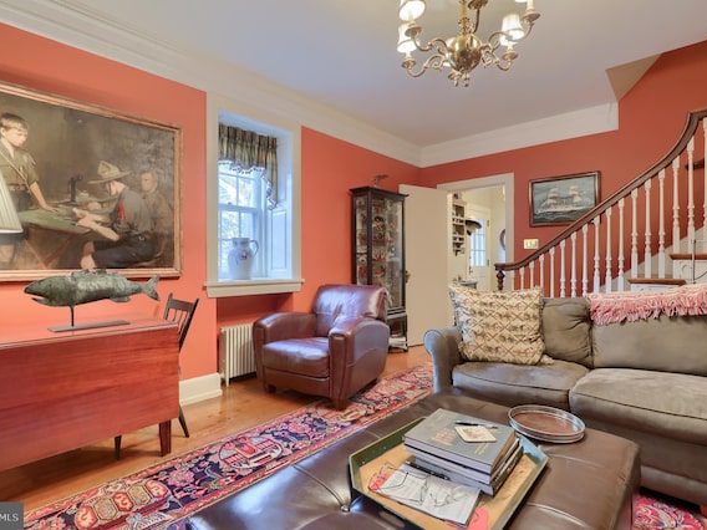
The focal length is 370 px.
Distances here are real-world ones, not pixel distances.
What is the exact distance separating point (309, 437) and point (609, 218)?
3.18 m

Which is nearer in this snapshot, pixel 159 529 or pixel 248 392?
pixel 159 529

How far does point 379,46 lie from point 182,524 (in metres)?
3.15

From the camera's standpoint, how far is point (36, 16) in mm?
2108

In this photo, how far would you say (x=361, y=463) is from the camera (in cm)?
113

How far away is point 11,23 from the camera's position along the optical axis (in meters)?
2.03

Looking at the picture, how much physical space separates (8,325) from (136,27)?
2066mm

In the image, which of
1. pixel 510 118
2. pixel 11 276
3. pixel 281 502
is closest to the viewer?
pixel 281 502

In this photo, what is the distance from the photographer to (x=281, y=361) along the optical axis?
2.83 meters

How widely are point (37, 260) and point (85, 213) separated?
1.29 ft

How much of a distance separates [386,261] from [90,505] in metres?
3.56

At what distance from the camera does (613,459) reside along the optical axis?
4.01 ft

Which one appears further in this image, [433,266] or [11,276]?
[433,266]

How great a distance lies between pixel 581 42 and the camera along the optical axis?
2.84m

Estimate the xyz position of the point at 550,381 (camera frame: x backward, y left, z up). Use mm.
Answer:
(-2005, -1043, -619)

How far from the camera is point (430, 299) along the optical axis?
16.2 feet

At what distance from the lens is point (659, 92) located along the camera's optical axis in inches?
148

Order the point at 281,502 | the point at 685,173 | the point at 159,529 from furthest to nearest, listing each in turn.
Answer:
1. the point at 685,173
2. the point at 159,529
3. the point at 281,502

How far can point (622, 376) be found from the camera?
195cm

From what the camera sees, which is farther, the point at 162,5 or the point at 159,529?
the point at 162,5

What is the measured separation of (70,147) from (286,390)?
2.35 meters

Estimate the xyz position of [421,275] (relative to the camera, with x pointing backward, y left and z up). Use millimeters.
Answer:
(-4850, -876, -139)

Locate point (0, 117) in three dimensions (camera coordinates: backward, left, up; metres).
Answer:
(-1.96, 1.98, 0.83)
